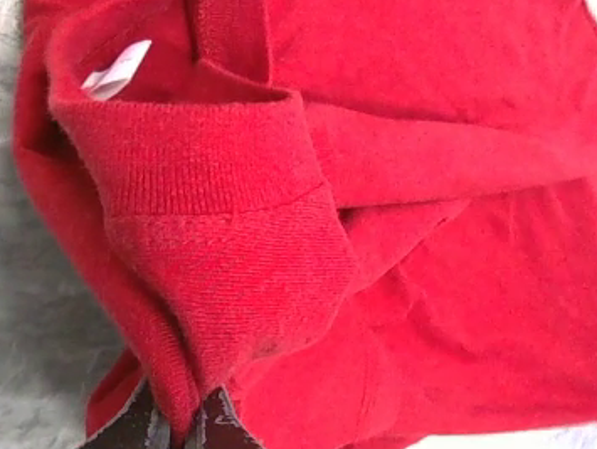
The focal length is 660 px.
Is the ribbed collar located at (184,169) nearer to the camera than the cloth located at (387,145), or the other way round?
ribbed collar
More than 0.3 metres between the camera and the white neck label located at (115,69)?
no
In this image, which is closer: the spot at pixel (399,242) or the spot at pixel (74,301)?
spot at pixel (74,301)
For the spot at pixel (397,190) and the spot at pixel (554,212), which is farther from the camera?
spot at pixel (554,212)
